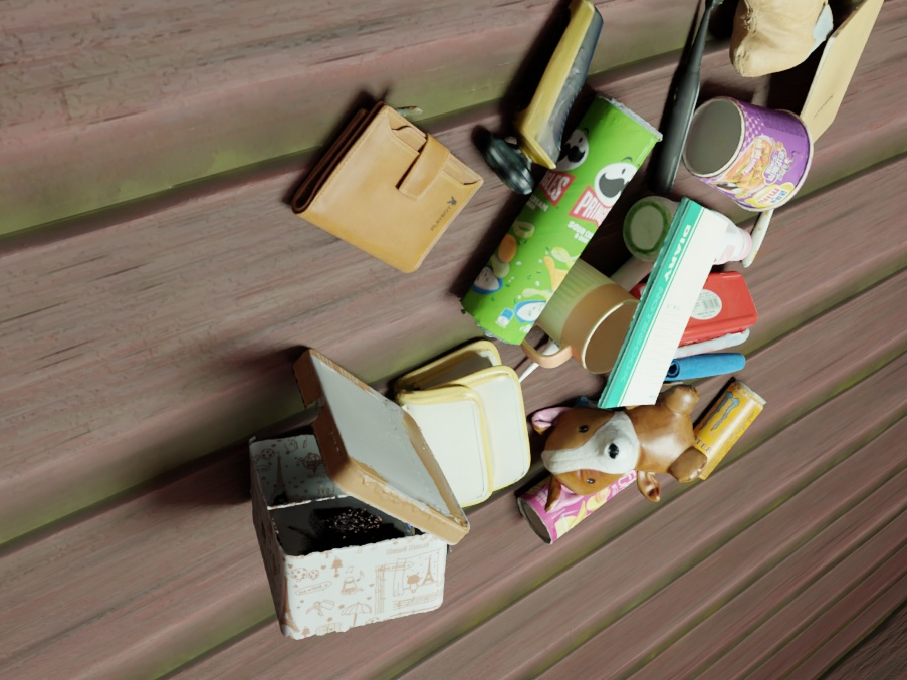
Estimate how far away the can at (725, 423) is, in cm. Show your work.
Edge pixels: (763, 398), (698, 478)
Physical span ≈ 14.9 cm
Apparent span = sqrt((763 - 698)^2 + (478 - 398)^2) = 103 px
Focal length ≈ 920 px
Depth = focal length * physical span / apparent span = 920 * 14.9 / 103 = 133.1 cm
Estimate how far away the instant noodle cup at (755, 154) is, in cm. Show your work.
Edge pixels: (685, 140), (809, 170)
Physical span ≈ 13.0 cm
Apparent span = sqrt((809 - 685)^2 + (170 - 140)^2) = 128 px
Depth = focal length * physical span / apparent span = 920 * 13.0 / 128 = 93.4 cm
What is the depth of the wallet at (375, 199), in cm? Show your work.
Edge pixels: (329, 147), (443, 234)
Physical span ≈ 11.2 cm
Apparent span = sqrt((443 - 329)^2 + (234 - 147)^2) = 143 px
Depth = focal length * physical span / apparent span = 920 * 11.2 / 143 = 72.1 cm
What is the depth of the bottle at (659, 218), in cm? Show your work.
Edge pixels: (623, 228), (751, 235)
Physical span ≈ 14.0 cm
Apparent span = sqrt((751 - 623)^2 + (235 - 228)^2) = 128 px
Depth = focal length * physical span / apparent span = 920 * 14.0 / 128 = 100.6 cm
